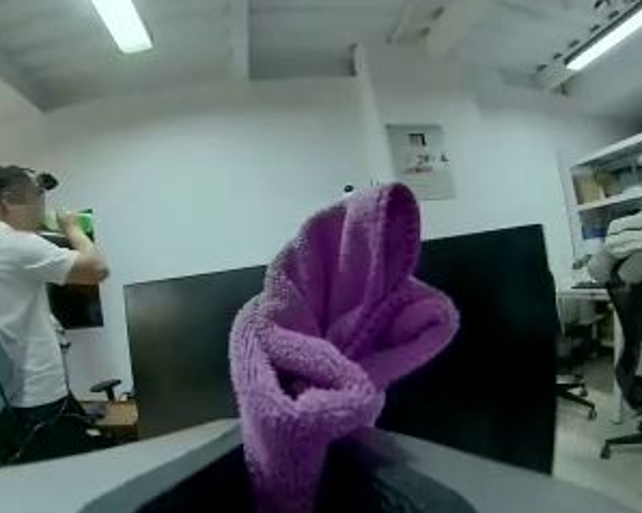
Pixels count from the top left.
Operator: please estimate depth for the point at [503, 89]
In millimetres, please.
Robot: Its depth is about 2514 millimetres.
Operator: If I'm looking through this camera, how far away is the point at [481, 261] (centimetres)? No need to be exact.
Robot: It's 31 centimetres away.
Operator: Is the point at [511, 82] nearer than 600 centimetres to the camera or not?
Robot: Yep.
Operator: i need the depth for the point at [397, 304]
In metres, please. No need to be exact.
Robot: It's 0.10 metres away.
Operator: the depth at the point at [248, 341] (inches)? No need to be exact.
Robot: Close to 3 inches.
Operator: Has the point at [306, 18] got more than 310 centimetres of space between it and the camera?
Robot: Nope.
